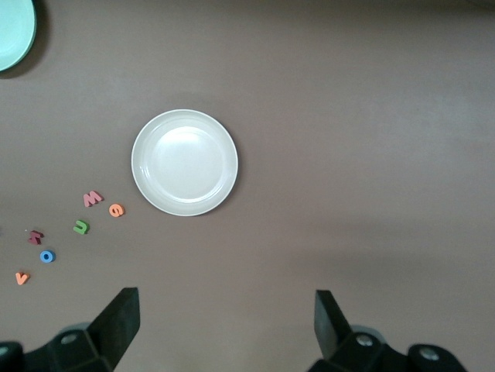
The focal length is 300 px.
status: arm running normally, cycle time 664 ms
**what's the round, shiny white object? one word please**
plate

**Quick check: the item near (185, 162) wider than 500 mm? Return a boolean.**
False

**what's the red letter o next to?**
the letter o is blue, not red

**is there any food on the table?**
no, there isn't any

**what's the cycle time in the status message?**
664 ms

